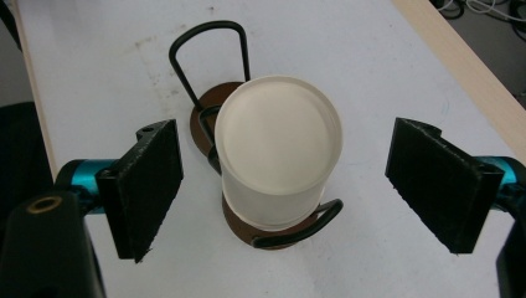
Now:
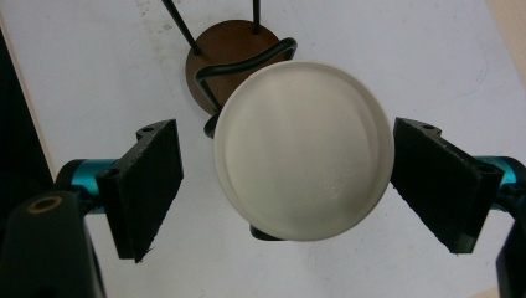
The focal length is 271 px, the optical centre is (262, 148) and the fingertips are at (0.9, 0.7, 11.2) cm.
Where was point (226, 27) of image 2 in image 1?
[223, 88]
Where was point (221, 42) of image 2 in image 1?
[218, 100]
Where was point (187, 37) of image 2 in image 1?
[191, 95]
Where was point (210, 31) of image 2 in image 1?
[209, 92]
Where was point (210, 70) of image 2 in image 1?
[210, 110]
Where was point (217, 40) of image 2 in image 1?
[215, 98]
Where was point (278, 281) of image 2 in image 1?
out of view
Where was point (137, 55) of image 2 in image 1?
[148, 115]
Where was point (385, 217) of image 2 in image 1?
[384, 244]
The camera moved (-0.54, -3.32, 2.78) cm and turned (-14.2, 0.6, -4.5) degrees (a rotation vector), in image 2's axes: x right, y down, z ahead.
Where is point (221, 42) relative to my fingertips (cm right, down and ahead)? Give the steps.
Match in image 1: (218, 100)
Lens distortion: small
With the camera's turn undone = (218, 100) rotated by (14.2, -0.6, 4.5) degrees = (218, 22)
Shift in y = 22 − 42 = -20 px
Pixels from centre = 22 − 148 = -126 px
Depth = (focal length × move down − pixels from centre × move ahead) / shift = (271 × (-3.32) − (-126) × 2.78) / (-20) = (-899.72 − (-350.28)) / (-20) = -549.44 / (-20) = 27.5 cm
Right of the camera = (x − centre x) × depth / focal length = (221 − 262) × 27.5 / 271 = -4.2 cm
Down from the camera = (y − centre y) × depth / focal length = (42 − 148) × 27.5 / 271 = -10.8 cm
From the fingertips = (right, down, depth) − fingertips = (-4.2, -10.8, 27.5) − (0.9, 0.7, 11.2) = (-5.1, -11.5, 16.3) cm
Between the fingers? no
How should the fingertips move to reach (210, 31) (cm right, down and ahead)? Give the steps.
Match in image 1: (209, 92)
Lens distortion: small
With the camera's turn undone = (209, 92) rotated by (14.2, -0.6, 4.5) degrees = (209, 12)
Shift in y = 12 − 31 = -19 px
Pixels from centre = 12 − 148 = -136 px
Depth = (focal length × move down − pixels from centre × move ahead) / shift = (271 × (-3.32) − (-136) × 2.78) / (-19) = (-899.72 − (-378.08)) / (-19) = -521.64 / (-19) = 27.5 cm
Right of the camera = (x − centre x) × depth / focal length = (210 − 262) × 27.5 / 271 = -5.3 cm
Down from the camera = (y − centre y) × depth / focal length = (31 − 148) × 27.5 / 271 = -11.9 cm
From the fingertips = (right, down, depth) − fingertips = (-5.3, -11.9, 27.5) − (0.9, 0.7, 11.2) = (-6.2, -12.6, 16.3) cm
Between the fingers? no
